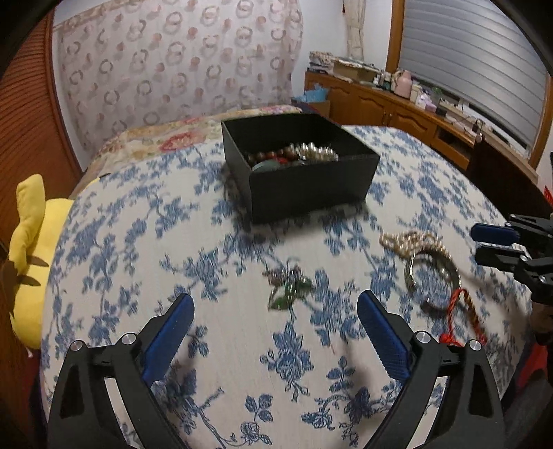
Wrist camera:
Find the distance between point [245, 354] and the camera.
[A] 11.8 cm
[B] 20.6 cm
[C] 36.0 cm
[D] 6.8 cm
[A]

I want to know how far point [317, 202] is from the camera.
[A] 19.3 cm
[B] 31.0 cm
[A]

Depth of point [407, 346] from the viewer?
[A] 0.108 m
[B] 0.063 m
[B]

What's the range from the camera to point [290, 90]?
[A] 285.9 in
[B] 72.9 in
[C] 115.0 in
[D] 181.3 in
[B]

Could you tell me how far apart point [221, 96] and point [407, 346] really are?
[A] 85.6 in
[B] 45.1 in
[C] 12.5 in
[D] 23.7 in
[A]

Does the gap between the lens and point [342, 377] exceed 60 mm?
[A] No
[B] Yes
[B]

